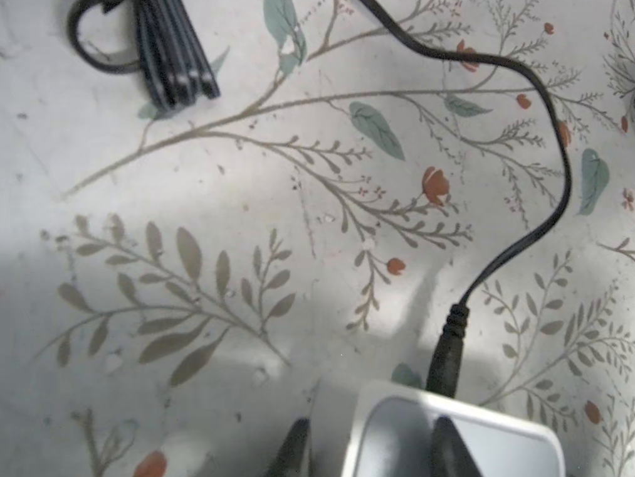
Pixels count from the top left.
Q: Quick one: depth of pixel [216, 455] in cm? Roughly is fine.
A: 10 centimeters.
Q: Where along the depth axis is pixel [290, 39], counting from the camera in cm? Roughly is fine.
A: 12 centimeters.
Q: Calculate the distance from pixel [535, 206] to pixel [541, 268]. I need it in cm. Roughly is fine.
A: 2 centimeters.
